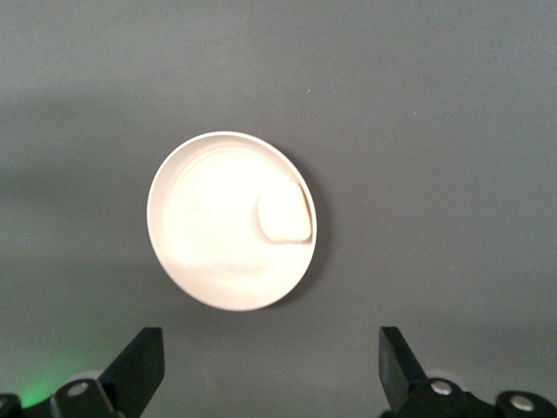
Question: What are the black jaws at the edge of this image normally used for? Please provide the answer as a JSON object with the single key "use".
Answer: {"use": "grasping and holding objects"}

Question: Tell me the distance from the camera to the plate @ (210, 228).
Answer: 42.5 cm

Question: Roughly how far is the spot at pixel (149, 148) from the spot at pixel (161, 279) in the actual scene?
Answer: 16.1 cm

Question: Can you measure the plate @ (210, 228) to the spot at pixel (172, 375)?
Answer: 21.2 cm

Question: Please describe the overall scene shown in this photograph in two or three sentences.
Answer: A round white dish containing a pale, rounded object rests on a plain grey surface. Two black gripper fingers with metallic fasteners extend into view from the lower corners. A faint green glow is visible near the lower left corner.

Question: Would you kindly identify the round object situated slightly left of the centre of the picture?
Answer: It is a white dish, resembling a plate or a shallow bowl.

